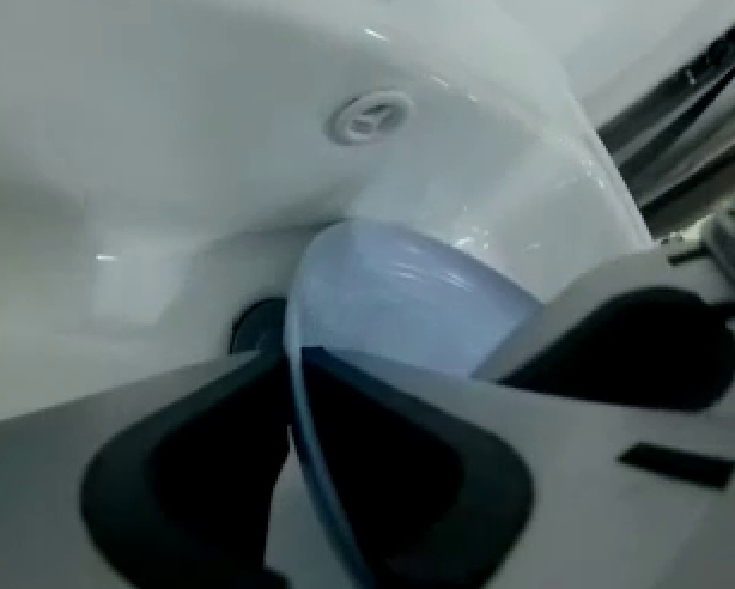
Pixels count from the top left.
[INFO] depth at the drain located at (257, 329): 7.0 inches
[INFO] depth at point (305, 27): 3.2 inches
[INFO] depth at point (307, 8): 3.1 inches
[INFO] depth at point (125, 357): 5.1 inches
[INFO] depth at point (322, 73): 3.8 inches
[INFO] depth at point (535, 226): 12.4 inches
